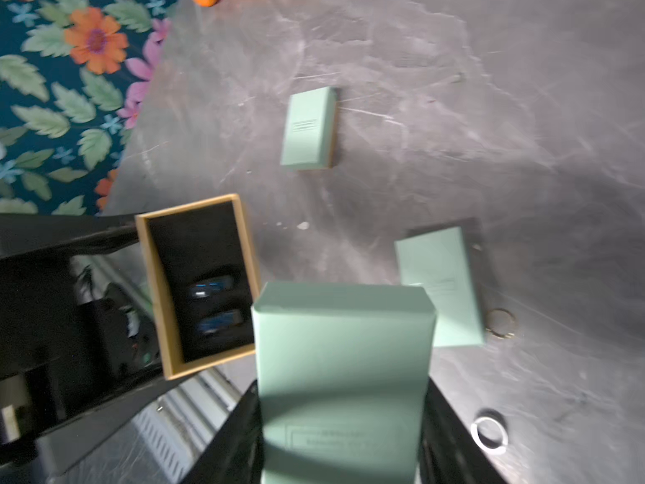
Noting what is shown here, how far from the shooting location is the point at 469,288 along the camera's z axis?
7.89 inches

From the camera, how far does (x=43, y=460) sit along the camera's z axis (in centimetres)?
14.2

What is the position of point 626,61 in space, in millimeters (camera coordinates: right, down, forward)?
(219, -121, 192)

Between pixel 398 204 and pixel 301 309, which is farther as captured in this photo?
pixel 398 204

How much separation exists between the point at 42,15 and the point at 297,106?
1.718ft

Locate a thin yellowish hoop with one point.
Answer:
(499, 322)

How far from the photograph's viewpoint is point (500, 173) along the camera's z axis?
22.4 centimetres

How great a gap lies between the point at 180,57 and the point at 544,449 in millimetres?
694

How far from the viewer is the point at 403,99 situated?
0.28 metres

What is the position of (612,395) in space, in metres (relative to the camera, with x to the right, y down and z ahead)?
(0.183, 0.090, 0.174)

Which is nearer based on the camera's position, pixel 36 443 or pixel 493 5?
pixel 36 443

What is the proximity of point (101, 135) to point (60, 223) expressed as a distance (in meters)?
0.58

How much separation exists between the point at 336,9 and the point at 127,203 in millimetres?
472

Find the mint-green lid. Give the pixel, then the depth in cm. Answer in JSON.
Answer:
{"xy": [342, 336], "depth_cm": 7.9}

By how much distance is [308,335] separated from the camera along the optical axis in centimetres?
7.9

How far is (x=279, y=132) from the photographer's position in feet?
1.18

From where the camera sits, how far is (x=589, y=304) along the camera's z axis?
18.6cm

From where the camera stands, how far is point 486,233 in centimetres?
22.4
